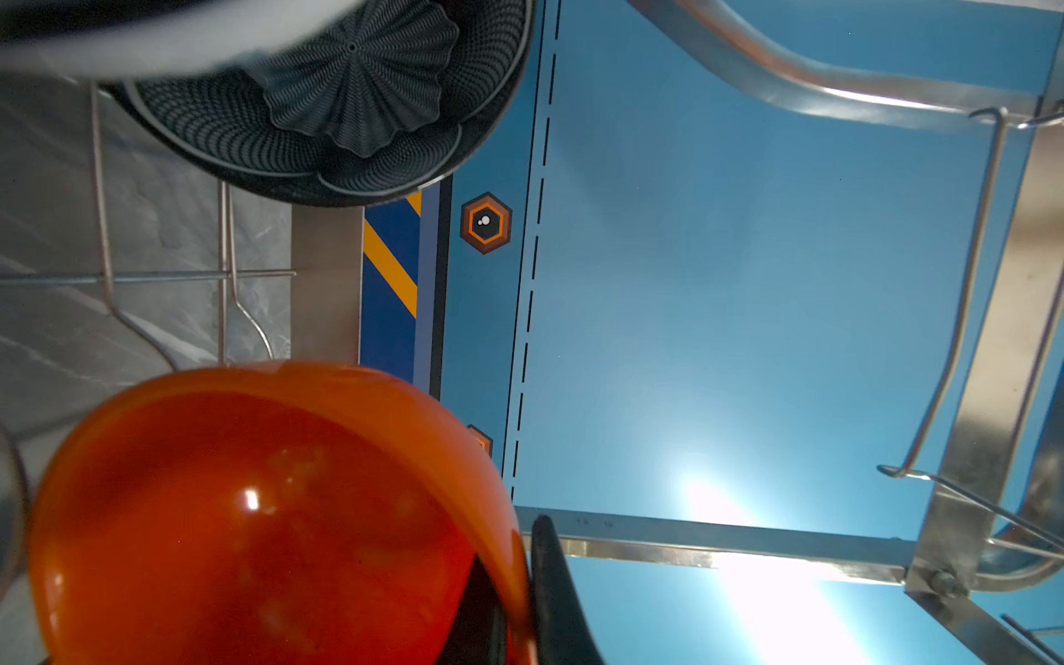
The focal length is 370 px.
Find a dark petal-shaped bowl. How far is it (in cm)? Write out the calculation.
Location: (352, 86)
Edge pixels: (278, 126), (457, 31)
Size in pixels = √((457 - 278)² + (126 - 31)²) = 203 px
Physical size ≈ 6.9 cm
Distance from the camera = focal length × physical size / size in pixels = 370 × 6.9 / 203 = 12.6 cm
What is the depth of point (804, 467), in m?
0.354
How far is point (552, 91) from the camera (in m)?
0.303
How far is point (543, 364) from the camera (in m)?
0.343
